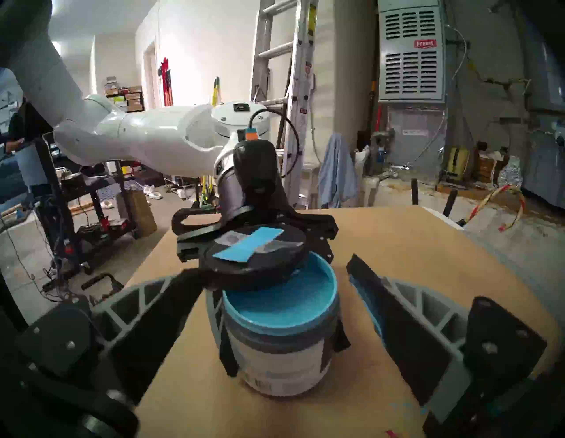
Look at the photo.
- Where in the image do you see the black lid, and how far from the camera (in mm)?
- (256,256), 113mm
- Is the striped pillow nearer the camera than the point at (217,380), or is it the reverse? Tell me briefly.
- This photo doesn't show any striped pillow.
